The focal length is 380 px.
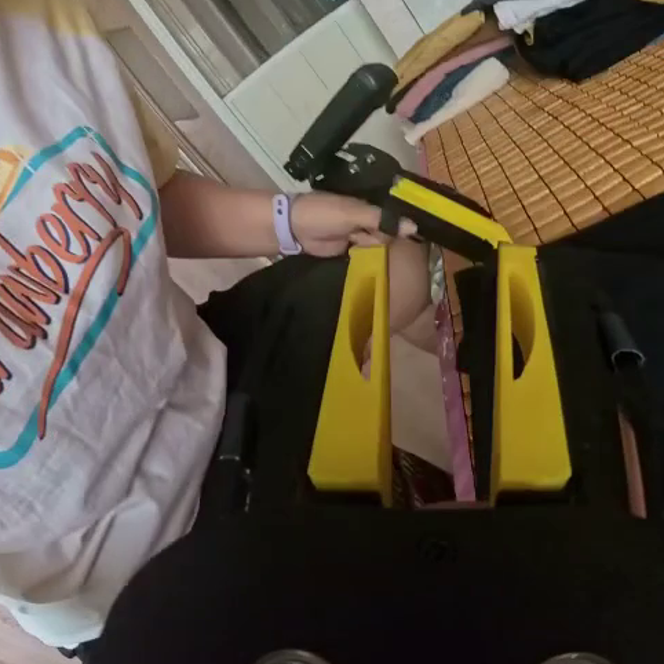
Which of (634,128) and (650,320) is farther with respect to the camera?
(634,128)

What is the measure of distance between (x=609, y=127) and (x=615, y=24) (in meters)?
0.28

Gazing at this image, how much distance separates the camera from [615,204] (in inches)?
11.54

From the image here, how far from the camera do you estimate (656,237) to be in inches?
9.34

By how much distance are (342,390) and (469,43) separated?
2.644ft

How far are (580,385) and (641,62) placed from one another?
0.70 m

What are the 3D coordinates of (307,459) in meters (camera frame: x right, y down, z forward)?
(-0.005, 0.023, 0.071)

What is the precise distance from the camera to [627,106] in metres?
0.35

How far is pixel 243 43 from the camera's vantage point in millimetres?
2155

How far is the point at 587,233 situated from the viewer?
0.963ft

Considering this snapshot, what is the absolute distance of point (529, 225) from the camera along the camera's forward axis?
1.201ft

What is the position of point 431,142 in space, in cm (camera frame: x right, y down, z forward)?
(19.5, -38.8, 70.9)

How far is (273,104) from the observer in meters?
1.24

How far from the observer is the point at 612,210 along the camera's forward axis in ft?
0.96

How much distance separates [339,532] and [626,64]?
76.2 centimetres

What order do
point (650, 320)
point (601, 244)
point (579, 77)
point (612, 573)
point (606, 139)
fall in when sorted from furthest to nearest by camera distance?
point (579, 77) > point (606, 139) > point (601, 244) > point (650, 320) > point (612, 573)

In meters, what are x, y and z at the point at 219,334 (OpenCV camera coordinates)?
(-0.124, 0.005, 0.428)

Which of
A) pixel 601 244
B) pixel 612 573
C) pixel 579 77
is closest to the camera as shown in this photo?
pixel 612 573

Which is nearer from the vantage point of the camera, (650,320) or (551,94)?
(650,320)

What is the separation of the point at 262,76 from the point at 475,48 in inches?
33.78

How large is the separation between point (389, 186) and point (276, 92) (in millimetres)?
1194

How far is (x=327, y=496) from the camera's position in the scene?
67 mm
